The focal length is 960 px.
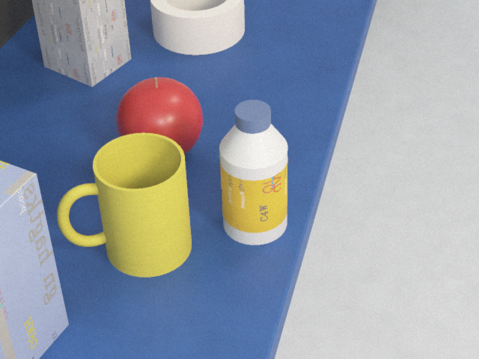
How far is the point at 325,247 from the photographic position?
6.676 feet

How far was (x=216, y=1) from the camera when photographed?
3.749 feet

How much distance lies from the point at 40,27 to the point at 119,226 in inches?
13.43

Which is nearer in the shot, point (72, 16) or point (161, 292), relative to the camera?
point (161, 292)

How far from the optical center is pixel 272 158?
0.799m

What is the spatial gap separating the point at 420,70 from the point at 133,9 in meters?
1.489

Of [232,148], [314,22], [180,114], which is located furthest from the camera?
[314,22]

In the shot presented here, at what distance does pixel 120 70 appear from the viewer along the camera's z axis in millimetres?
1070

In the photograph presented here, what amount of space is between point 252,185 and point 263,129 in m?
0.050

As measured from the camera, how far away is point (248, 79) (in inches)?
41.33

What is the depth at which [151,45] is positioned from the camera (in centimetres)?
110.8

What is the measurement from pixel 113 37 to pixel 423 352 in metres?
1.030

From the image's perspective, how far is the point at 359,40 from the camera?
110.4cm

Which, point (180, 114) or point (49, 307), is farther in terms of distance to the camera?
point (180, 114)

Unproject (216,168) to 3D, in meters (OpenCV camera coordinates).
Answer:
(-0.022, -0.011, 0.936)

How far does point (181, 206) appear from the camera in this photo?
0.801 meters

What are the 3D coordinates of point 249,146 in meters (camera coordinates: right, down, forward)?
(0.008, -0.027, 0.794)

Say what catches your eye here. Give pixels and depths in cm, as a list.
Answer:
- bottle (254, 176): 80.1 cm
